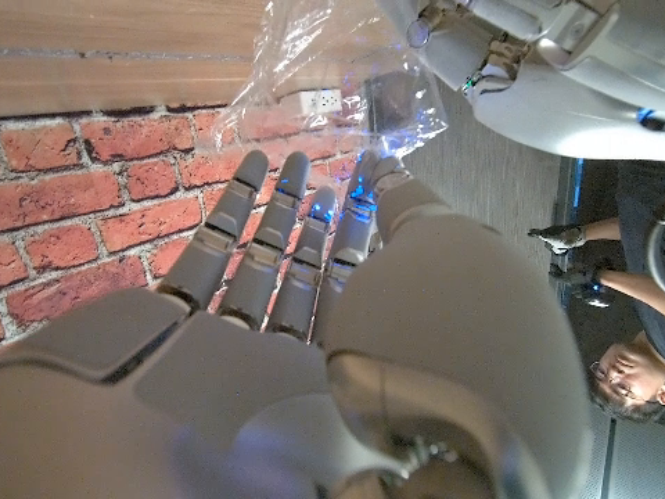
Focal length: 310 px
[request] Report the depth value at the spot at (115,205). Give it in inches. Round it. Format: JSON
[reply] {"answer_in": 20}
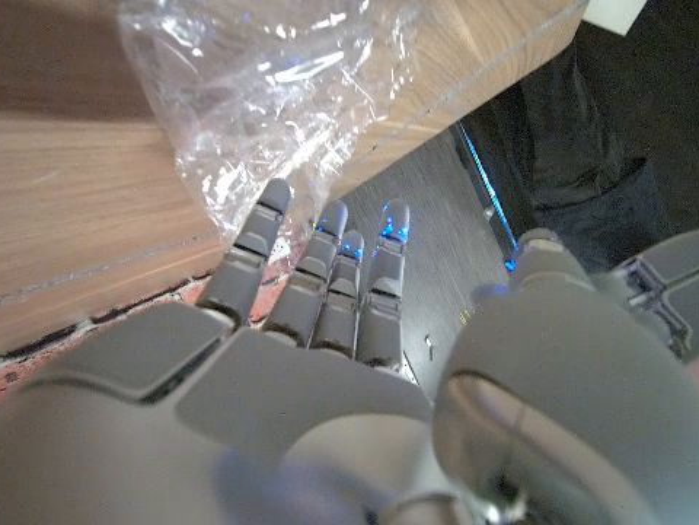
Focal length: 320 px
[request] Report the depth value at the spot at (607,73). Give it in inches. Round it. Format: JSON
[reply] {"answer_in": 52}
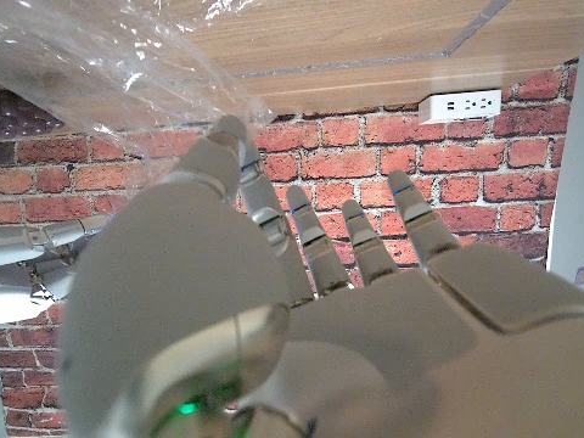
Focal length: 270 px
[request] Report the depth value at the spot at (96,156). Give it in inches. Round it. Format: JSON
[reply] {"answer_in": 27}
